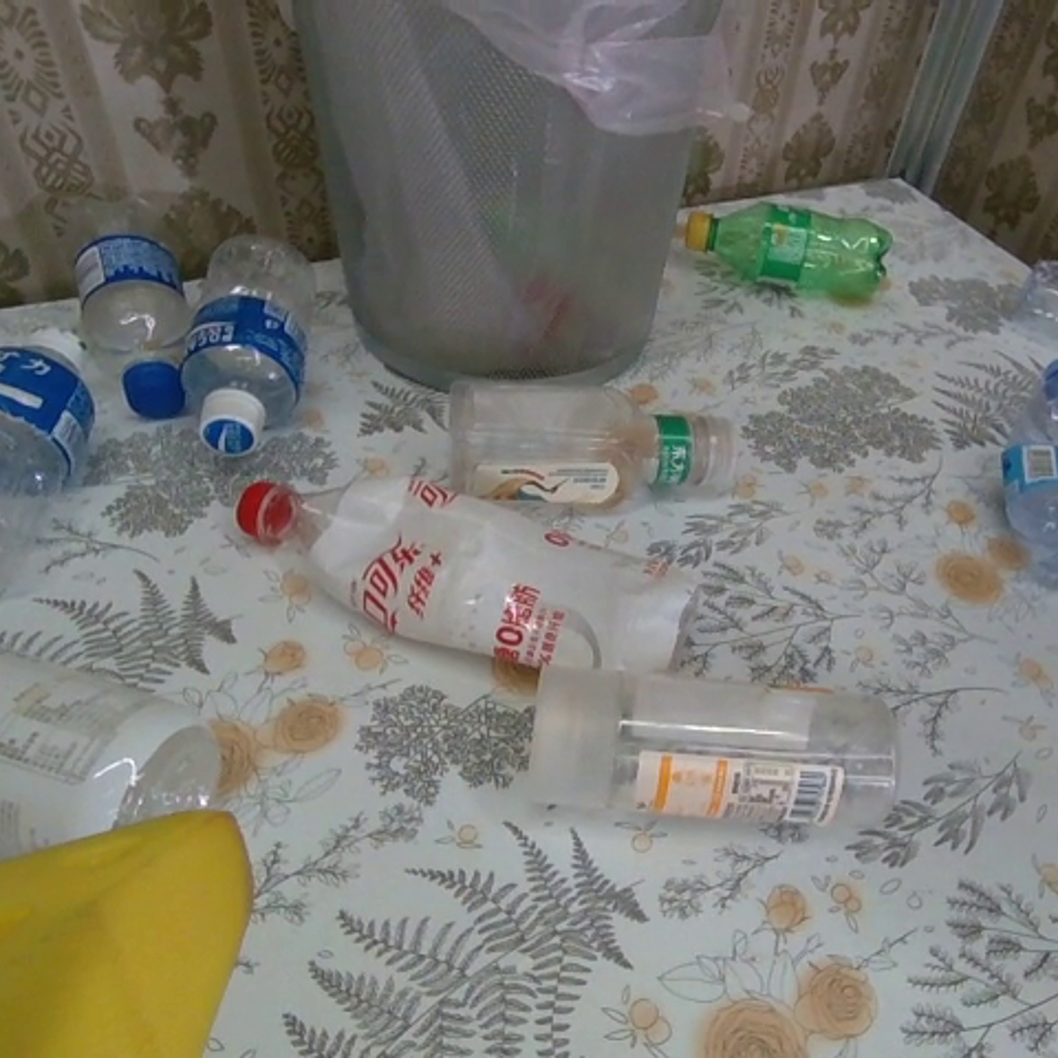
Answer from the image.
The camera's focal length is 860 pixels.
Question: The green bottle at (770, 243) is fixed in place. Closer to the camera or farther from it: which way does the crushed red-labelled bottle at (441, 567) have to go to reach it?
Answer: Farther.

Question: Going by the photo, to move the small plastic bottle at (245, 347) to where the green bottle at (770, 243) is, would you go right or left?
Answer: Right.

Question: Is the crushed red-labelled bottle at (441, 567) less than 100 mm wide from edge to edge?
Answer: Yes.

